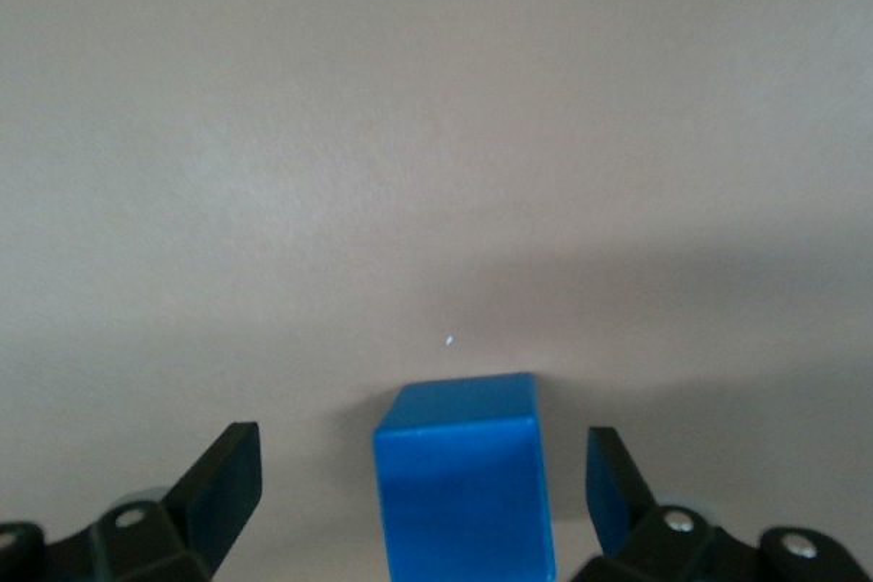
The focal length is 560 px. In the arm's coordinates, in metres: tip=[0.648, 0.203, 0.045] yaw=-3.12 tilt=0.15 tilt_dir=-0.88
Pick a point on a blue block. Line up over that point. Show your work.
Blue block: pixel (457, 445)
Spot straight below the gripper: (429, 440)
Gap right in the image ≈ 0.008 m
Gap up in the image ≈ -0.001 m
Image right, in the arm's axes = (cos(yaw), sin(yaw)) = (cos(-3.12), sin(-3.12)) = (-1.000, -0.022)
Image up, in the arm's axes = (-sin(yaw), cos(yaw)) = (0.022, -1.000)
Move = gap right * image right + gap up * image up = 0.008 * (-1.000, -0.022) + (-0.001) * (0.022, -1.000) = (-0.008, 0.001) m
Goal = tip + move = (0.648, 0.203) + (-0.008, 0.001) = (0.640, 0.204) m
Length of the move = sqrt((-0.008)^2 + 0.001^2) = 0.008 m
Lined up already (within 0.02 m)? 0.008 < 0.02, so yes
